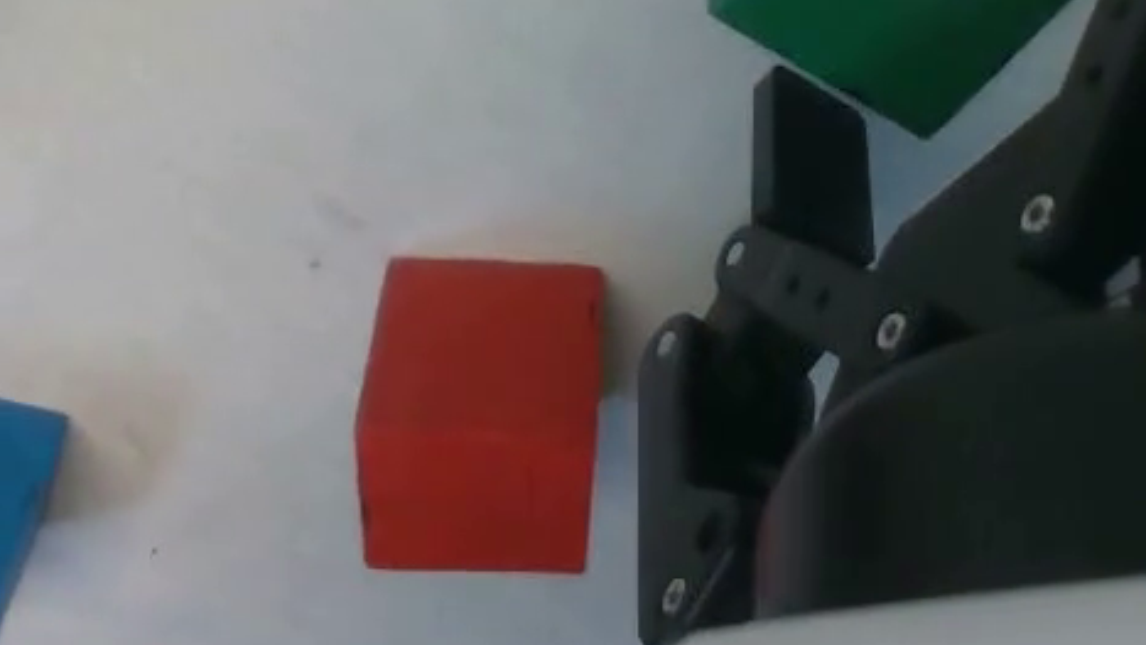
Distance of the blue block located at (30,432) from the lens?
Roughly 36.0 cm
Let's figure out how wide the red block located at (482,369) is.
Roughly 4.7 cm
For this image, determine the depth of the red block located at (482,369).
Roughly 31.8 cm
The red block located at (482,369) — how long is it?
Roughly 6.7 cm
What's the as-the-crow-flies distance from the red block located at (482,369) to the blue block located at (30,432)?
Roughly 12.5 cm
